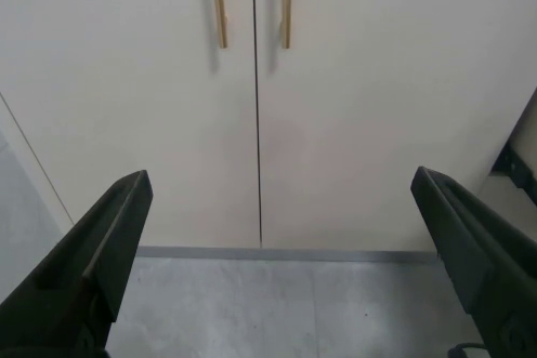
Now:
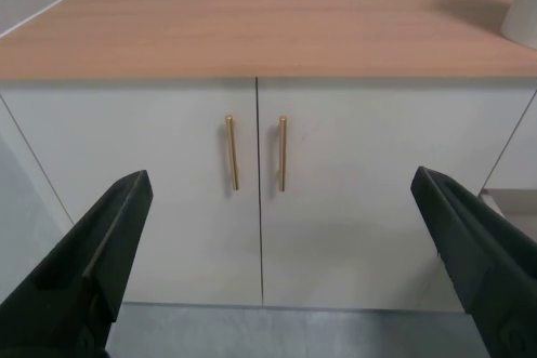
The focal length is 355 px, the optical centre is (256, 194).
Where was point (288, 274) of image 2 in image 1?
[292, 200]
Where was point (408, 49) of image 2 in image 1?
out of view
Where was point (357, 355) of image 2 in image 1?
[375, 311]
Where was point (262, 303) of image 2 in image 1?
[261, 245]
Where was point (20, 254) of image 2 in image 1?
out of view
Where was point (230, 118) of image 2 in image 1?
out of view
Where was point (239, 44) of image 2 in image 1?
out of view
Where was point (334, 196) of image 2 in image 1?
[354, 67]
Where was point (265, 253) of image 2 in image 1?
[264, 167]
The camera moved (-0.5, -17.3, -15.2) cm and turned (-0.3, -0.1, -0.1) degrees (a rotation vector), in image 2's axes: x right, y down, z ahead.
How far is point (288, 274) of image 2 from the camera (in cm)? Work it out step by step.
Match in image 1: (292, 200)
Lens distortion: small
With the camera's turn undone = (292, 200) rotated by (0.3, 0.1, 0.1) degrees = (293, 198)
Shift in y = 198 - 274 = -76 px
Pixels from centre = 198 - 194 = 4 px
Depth = (focal length · move down - pixels from centre · move ahead) / shift = (355 · (-17.3) - 4 · (-15.2)) / (-76) = (-6141.5 - (-60.8)) / (-76) = -6080.7 / (-76) = 80.0 cm
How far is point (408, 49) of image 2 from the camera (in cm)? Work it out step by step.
Match in image 1: out of view, so can't triangulate
Depth ≈ 47.4 cm
